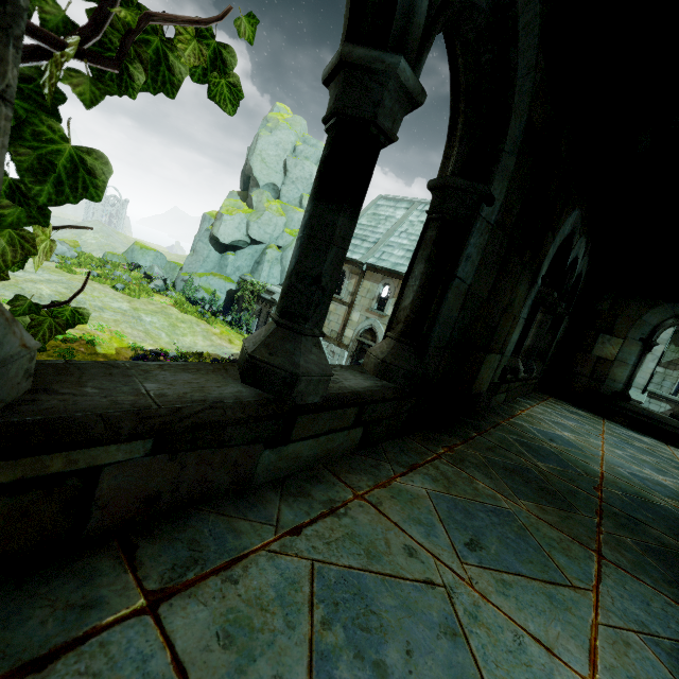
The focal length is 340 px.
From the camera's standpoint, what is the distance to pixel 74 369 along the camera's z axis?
3.15ft

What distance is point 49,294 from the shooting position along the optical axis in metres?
15.9

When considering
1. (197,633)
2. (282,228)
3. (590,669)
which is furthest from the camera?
(282,228)

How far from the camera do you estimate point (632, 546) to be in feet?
5.99

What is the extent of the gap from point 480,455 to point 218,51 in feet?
8.51

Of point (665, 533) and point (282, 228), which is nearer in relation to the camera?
point (665, 533)

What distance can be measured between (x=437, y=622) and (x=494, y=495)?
105 centimetres

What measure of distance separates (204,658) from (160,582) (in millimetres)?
212

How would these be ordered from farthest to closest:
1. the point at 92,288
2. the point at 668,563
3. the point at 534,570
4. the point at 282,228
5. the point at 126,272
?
the point at 282,228 > the point at 126,272 > the point at 92,288 > the point at 668,563 > the point at 534,570

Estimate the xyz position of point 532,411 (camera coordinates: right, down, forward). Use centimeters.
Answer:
(261, 97, 459)

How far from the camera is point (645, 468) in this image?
358cm

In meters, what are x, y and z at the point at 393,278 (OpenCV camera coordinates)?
(3.46, -3.94, 21.91)

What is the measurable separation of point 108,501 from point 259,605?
0.48m

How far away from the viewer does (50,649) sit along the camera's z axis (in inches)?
26.0

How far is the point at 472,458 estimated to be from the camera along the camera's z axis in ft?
7.52

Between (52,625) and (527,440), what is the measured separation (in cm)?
340

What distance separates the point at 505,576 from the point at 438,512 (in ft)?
1.09

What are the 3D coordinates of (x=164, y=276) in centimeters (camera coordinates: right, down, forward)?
(-1493, -540, 2905)

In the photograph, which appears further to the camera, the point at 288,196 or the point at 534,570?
the point at 288,196

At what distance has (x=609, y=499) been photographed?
94.1 inches

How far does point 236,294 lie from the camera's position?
3038 centimetres

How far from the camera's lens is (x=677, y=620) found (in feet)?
4.46

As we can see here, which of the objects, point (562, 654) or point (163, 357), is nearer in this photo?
point (562, 654)
